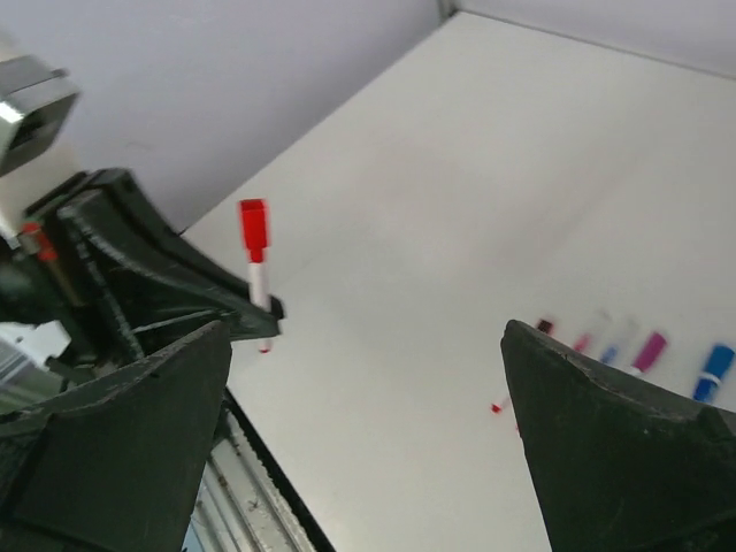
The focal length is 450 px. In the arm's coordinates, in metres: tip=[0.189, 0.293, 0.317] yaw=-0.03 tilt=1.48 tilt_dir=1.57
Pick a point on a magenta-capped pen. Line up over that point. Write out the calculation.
Magenta-capped pen: pixel (656, 345)
Going straight down, the gripper lands at: (475, 478)
Offset right in the picture ~ 0.175 m
Offset up in the picture ~ 0.100 m
Picture right, in the arm's axes = (cos(yaw), sin(yaw)) = (cos(-0.03), sin(-0.03)) = (1.000, -0.030)
Picture up, in the arm's axes = (-sin(yaw), cos(yaw)) = (0.030, 1.000)
Move = offset right * picture right + offset up * picture up = 0.175 * (1.000, -0.030) + 0.100 * (0.030, 1.000) = (0.178, 0.095) m
New position = tip + move = (0.189, 0.293) + (0.178, 0.095) = (0.367, 0.388) m
Length of the move = sqrt(0.178**2 + 0.095**2) = 0.202 m
Lined up already (within 0.02 m)? 0.202 >= 0.02, so no
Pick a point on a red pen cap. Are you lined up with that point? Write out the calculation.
Red pen cap: pixel (254, 215)
Going straight down, the gripper lands at: (475, 478)
Offset right in the picture ~ -0.064 m
Offset up in the picture ~ 0.079 m
Picture right, in the arm's axes = (cos(yaw), sin(yaw)) = (cos(-0.03), sin(-0.03)) = (1.000, -0.030)
Picture up, in the arm's axes = (-sin(yaw), cos(yaw)) = (0.030, 1.000)
Move = offset right * picture right + offset up * picture up = -0.064 * (1.000, -0.030) + 0.079 * (0.030, 1.000) = (-0.062, 0.081) m
New position = tip + move = (0.189, 0.293) + (-0.062, 0.081) = (0.127, 0.374) m
Length of the move = sqrt((-0.062)**2 + 0.081**2) = 0.102 m
Lined up (within 0.02 m)? 0.102 >= 0.02, so no
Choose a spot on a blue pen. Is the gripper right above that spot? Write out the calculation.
Blue pen: pixel (719, 362)
Going straight down, the gripper lands at: (475, 478)
Offset right in the picture ~ 0.217 m
Offset up in the picture ~ 0.078 m
Picture right, in the arm's axes = (cos(yaw), sin(yaw)) = (cos(-0.03), sin(-0.03)) = (1.000, -0.030)
Picture up, in the arm's axes = (-sin(yaw), cos(yaw)) = (0.030, 1.000)
Move = offset right * picture right + offset up * picture up = 0.217 * (1.000, -0.030) + 0.078 * (0.030, 1.000) = (0.219, 0.071) m
New position = tip + move = (0.189, 0.293) + (0.219, 0.071) = (0.408, 0.364) m
Length of the move = sqrt(0.219**2 + 0.071**2) = 0.230 m
Lined up (within 0.02 m)? 0.230 >= 0.02, so no
